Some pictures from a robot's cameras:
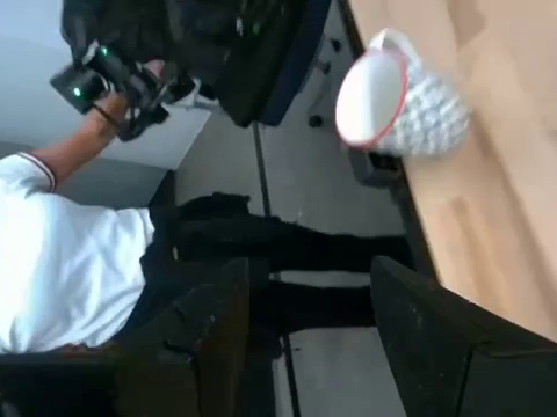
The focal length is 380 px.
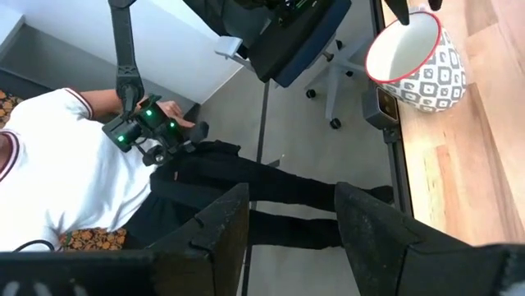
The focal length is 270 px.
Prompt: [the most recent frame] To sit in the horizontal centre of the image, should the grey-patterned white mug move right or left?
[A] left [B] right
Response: A

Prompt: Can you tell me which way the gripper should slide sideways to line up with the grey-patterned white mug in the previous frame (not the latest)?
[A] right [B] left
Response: A

